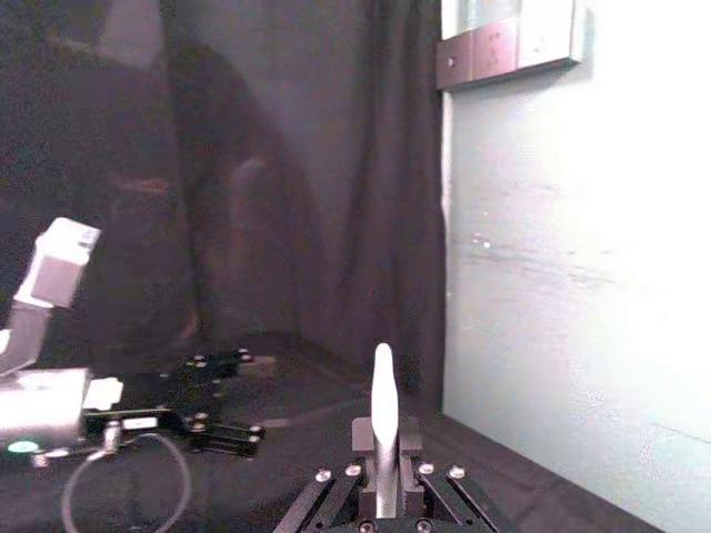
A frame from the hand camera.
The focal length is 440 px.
Comparing the spot at pixel (x=594, y=393) and the spot at pixel (x=496, y=332), the smaller distance from the camera belongs to the spot at pixel (x=594, y=393).
As far as I can tell, the spot at pixel (x=316, y=182) is 851 millimetres from the camera.
The camera sees the spot at pixel (x=121, y=451) at a depth of 475 millimetres.
